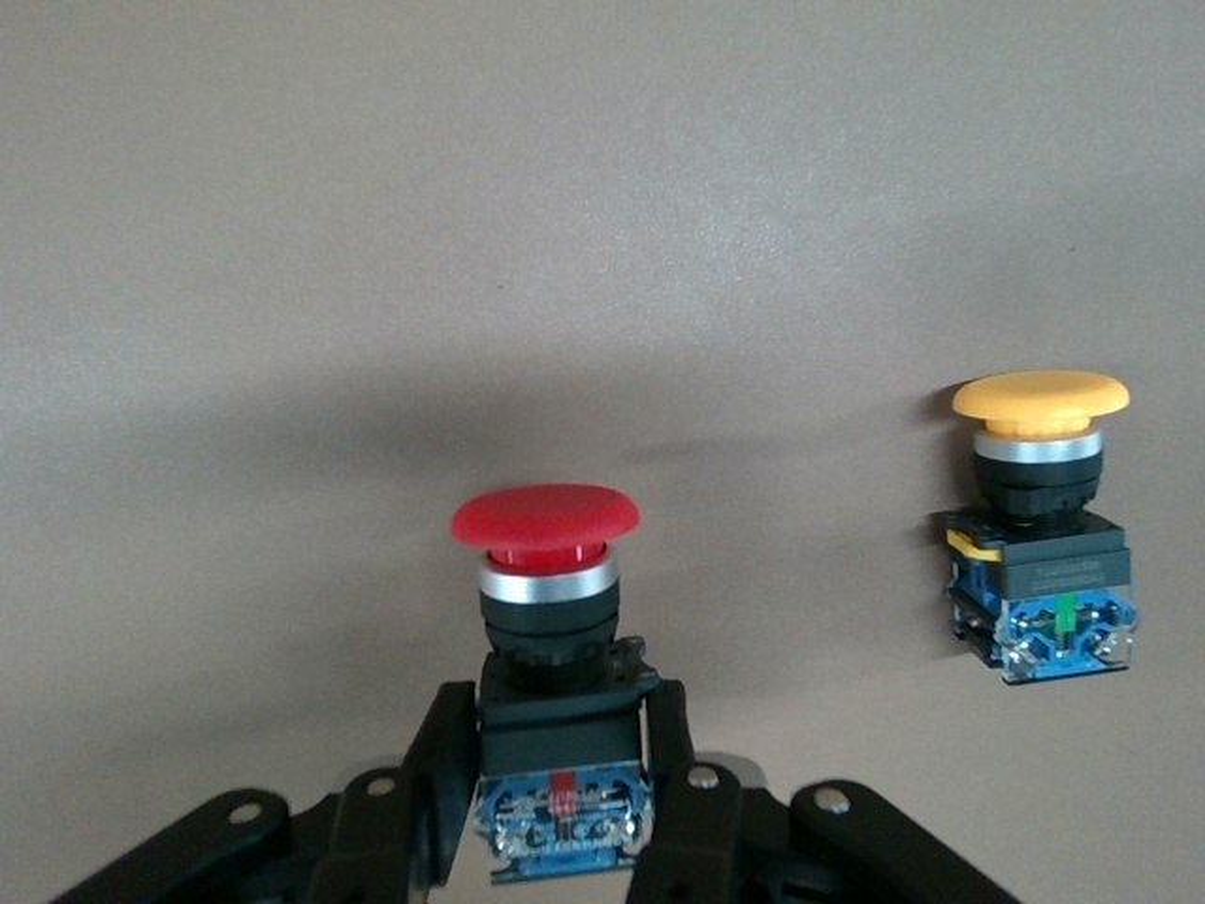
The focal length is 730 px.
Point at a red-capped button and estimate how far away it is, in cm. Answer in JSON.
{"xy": [546, 528], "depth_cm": 14.3}
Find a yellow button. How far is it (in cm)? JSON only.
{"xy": [1027, 403], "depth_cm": 17.4}
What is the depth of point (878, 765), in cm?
22.0
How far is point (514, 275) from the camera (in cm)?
19.2
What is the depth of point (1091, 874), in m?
0.229
